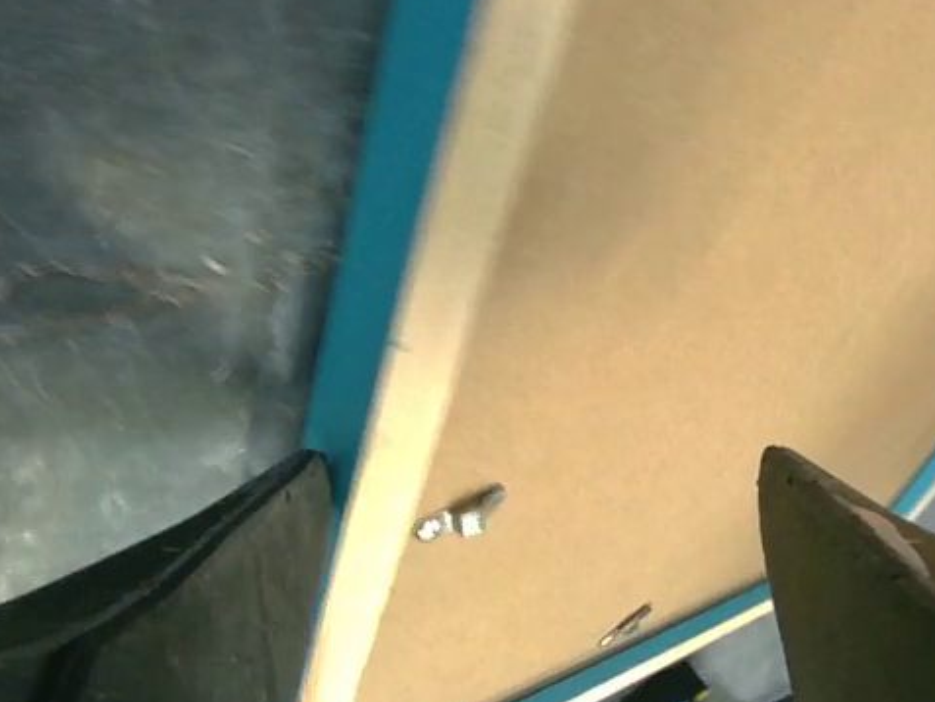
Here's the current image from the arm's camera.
1. Straight-line distance, gripper fingertips to the brown backing board @ <888, 79>? (Unit: cm)
12.2 cm
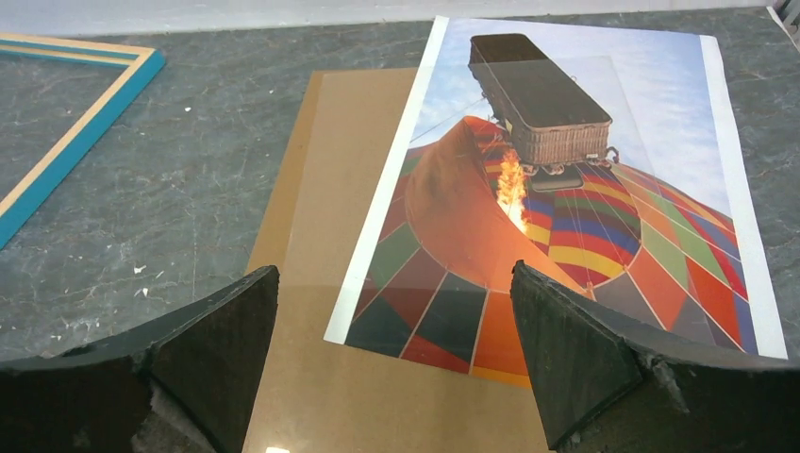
2. Straight-line distance, gripper fingertips to the brown backing board @ <348, 400>? (Unit: cm)
15.7 cm
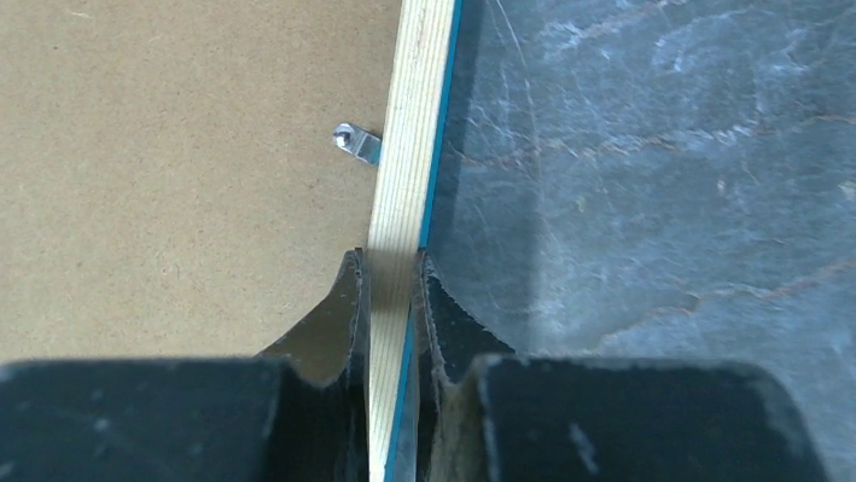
3. Straight-line distance, gripper fingertips to the small metal clip @ <351, 137>? (Unit: cm)
4.1 cm
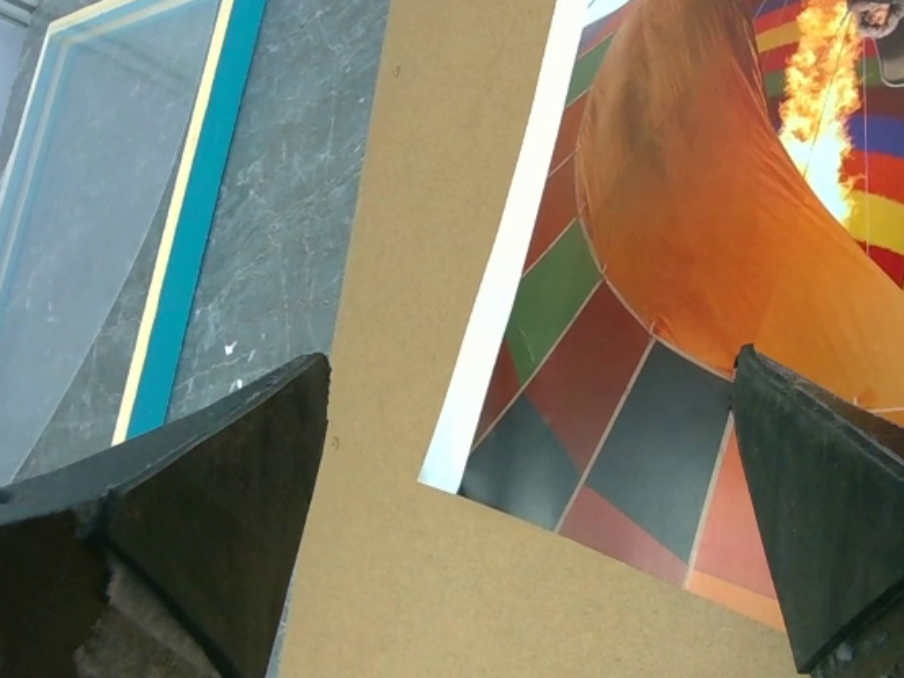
4. Straight-line distance, gripper fingertips to the brown backing board @ <440, 588>? (Unit: cm)
15.4 cm
